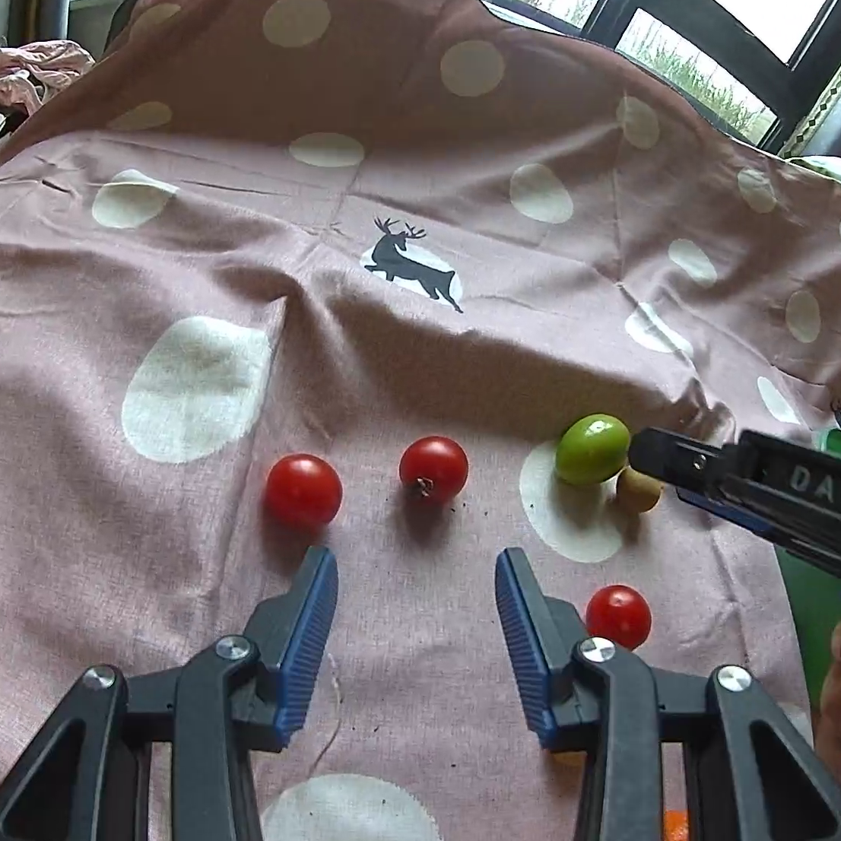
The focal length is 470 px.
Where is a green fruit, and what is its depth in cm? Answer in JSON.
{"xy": [593, 449], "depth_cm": 21.4}
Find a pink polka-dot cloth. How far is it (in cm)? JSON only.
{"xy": [339, 211], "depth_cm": 29.7}
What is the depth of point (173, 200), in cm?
23.2
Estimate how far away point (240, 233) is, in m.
0.229
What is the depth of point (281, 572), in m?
0.157
